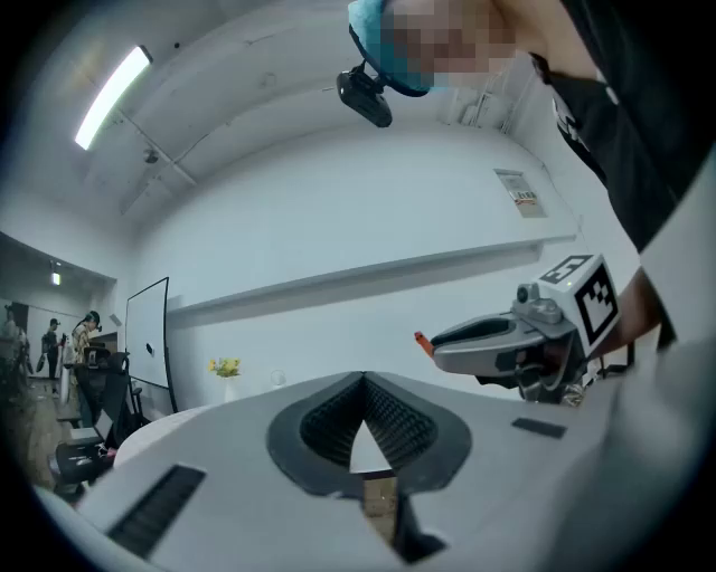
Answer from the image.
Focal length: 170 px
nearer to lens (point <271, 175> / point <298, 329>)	Point <298, 329>
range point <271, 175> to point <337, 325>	139.8 cm
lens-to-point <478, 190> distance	108.8 cm
